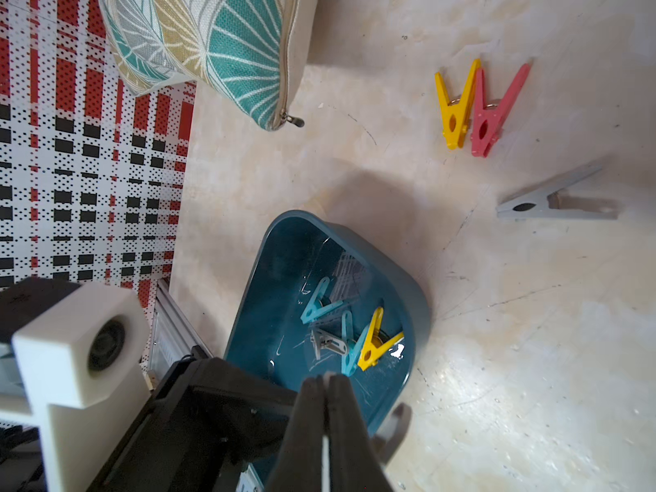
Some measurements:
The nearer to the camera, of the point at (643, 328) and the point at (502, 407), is the point at (643, 328).
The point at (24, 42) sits 35.8cm from the camera.
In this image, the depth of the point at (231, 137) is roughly 40.7cm.
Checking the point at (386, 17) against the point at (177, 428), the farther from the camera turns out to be the point at (386, 17).
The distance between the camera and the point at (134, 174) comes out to 50.7cm.
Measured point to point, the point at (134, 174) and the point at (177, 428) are 51.7cm apart.
